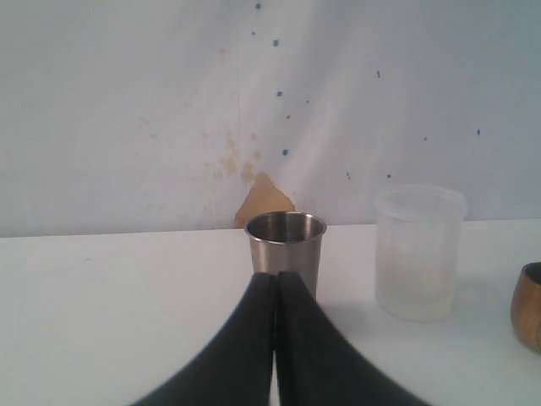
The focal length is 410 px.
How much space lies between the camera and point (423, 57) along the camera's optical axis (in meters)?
0.668

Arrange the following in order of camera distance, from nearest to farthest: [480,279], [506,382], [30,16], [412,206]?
[506,382] < [412,206] < [480,279] < [30,16]

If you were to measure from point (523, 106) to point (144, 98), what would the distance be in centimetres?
62.4

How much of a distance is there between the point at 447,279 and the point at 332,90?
0.350m

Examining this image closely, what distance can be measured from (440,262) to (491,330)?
0.305 feet

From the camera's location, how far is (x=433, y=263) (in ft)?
1.466

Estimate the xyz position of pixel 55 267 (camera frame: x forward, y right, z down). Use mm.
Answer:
(605, -308, 119)

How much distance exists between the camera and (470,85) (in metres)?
0.685

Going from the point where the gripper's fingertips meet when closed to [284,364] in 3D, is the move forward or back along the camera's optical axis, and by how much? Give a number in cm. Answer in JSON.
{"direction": "back", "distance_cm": 2.6}

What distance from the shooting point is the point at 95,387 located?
1.246ft

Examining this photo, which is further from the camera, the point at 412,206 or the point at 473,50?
the point at 473,50

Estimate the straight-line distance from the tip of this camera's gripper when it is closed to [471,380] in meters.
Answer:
0.352

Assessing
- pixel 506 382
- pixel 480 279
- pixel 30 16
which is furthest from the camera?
pixel 30 16

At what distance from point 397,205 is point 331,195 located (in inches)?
10.87

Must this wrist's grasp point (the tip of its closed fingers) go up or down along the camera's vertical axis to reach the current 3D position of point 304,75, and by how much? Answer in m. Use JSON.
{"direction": "up", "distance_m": 0.207}

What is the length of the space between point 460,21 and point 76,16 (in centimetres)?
58.7

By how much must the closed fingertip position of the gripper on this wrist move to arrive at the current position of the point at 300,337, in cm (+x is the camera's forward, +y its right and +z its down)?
(-3.8, 0.4, -0.2)

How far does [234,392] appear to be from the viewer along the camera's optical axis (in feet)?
0.204

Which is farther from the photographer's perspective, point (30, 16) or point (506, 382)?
point (30, 16)

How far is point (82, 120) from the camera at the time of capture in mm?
682

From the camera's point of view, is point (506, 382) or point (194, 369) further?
point (506, 382)

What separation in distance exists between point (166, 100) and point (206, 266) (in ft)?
0.908

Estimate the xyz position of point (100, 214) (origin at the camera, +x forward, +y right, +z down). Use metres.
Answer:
(0.732, -0.295, 0.052)

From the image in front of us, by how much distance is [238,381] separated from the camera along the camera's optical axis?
0.215ft

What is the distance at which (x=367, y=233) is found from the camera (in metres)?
0.714

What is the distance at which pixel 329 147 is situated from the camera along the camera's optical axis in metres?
0.709

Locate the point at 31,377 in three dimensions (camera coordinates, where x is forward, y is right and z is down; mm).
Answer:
(392, -221, 180)
